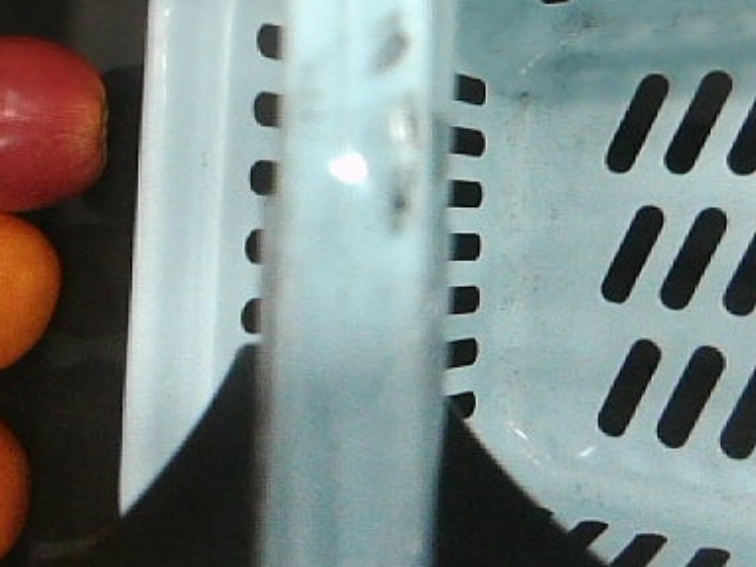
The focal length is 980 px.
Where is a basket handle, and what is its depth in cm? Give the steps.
Position in the image: (360, 323)
Edges: (275, 201), (445, 208)
Span in the image = √((445 − 275)² + (208 − 201)²) = 170 px
True span ≈ 1.3 cm
Distance = focal length × true span / span in the image = 980 × 1.3 / 170 = 7.5 cm
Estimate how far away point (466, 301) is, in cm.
31.0
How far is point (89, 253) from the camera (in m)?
0.555
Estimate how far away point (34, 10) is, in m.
0.601
